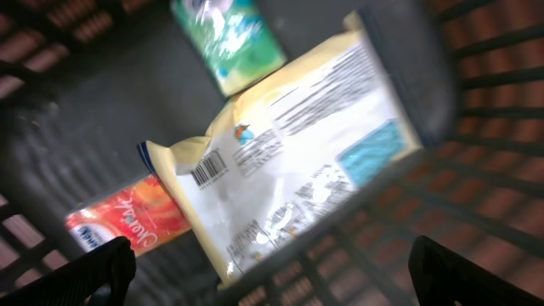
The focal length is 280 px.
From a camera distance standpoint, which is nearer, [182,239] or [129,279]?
[129,279]

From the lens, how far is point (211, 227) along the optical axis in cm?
21.3

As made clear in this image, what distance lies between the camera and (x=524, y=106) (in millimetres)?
198

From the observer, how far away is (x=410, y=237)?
192 millimetres

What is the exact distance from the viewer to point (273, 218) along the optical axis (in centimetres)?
23.2

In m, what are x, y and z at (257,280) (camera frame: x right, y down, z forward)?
(-0.013, 0.111, 0.241)

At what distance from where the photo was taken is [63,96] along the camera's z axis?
0.669ft

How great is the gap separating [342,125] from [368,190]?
0.065 metres

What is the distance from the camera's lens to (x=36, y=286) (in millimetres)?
62

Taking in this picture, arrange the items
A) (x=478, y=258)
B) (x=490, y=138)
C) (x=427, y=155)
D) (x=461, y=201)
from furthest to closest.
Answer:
1. (x=427, y=155)
2. (x=490, y=138)
3. (x=461, y=201)
4. (x=478, y=258)

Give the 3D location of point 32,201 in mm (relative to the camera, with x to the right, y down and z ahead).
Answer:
(-183, 36, 208)

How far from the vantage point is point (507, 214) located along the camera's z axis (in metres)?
0.166

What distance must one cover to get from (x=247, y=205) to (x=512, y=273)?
0.167m

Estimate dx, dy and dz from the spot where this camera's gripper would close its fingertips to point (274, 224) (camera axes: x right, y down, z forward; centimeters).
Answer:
(0.3, 2.6, 13.8)

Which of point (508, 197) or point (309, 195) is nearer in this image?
point (508, 197)

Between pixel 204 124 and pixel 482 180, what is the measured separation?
212mm

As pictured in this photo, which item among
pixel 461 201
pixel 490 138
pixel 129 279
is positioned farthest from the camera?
pixel 490 138

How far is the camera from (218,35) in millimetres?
199

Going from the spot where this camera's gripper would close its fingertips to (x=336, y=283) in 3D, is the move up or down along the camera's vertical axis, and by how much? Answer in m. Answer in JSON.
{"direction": "down", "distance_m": 0.059}

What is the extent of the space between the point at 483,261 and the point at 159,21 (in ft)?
0.875

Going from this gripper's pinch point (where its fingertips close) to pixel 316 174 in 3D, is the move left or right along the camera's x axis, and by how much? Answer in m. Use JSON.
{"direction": "right", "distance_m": 0.037}

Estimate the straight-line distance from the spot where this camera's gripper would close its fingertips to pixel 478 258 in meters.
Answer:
0.136

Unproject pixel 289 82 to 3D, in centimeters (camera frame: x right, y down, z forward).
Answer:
(1.3, -5.5, 21.3)

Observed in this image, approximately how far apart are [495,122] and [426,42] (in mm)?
91

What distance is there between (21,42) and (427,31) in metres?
0.299

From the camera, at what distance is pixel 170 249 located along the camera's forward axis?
0.773 feet

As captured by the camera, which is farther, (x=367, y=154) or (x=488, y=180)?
(x=367, y=154)
